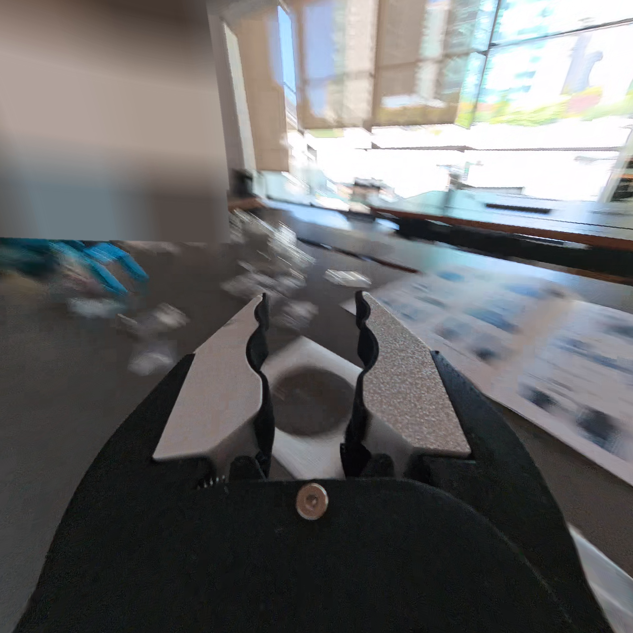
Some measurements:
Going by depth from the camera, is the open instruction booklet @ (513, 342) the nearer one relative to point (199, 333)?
Yes.

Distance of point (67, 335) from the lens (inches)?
~14.1 in.

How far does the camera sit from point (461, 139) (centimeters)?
~290.5 cm.

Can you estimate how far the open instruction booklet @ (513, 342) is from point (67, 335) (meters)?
~0.566 m.

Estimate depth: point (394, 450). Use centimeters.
~6.6 cm.

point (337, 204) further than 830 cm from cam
No.

